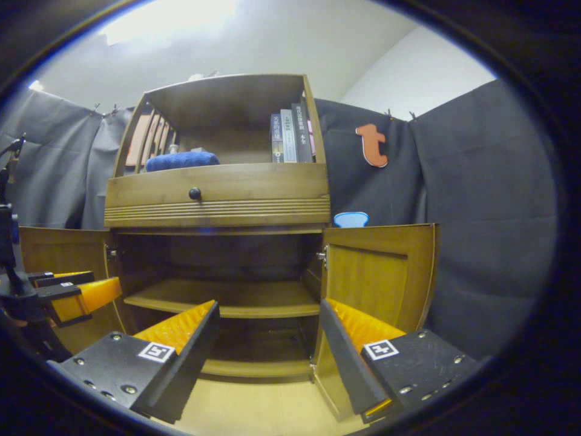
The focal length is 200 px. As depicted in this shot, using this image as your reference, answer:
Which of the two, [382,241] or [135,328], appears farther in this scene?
[135,328]

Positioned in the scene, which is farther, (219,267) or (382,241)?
(219,267)

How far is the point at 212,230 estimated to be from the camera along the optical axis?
14.22 inches

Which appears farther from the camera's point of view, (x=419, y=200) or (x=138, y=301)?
(x=419, y=200)

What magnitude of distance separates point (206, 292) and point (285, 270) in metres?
0.278

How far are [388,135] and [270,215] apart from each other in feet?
3.631

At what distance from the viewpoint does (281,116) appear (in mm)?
574

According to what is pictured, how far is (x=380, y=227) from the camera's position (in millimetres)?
214

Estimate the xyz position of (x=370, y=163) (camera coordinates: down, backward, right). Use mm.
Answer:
(-338, -985, 448)

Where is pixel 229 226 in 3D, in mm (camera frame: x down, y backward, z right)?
(18, -357, -116)

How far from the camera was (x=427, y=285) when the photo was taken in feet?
0.459

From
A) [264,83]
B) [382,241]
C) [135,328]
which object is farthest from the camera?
[264,83]

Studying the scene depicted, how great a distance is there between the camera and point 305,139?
0.528 metres

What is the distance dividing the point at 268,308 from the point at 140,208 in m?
0.385

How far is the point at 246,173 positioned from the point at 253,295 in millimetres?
345

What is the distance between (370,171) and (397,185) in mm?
189

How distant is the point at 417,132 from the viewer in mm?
962

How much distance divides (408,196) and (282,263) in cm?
82.6

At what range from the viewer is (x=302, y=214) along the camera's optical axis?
38.0 cm

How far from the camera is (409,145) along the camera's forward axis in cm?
100.7

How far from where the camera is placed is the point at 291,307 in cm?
39.1

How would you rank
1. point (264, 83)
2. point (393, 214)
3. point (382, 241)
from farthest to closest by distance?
point (393, 214)
point (264, 83)
point (382, 241)

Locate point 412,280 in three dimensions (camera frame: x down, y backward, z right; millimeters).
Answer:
(68, -160, 125)
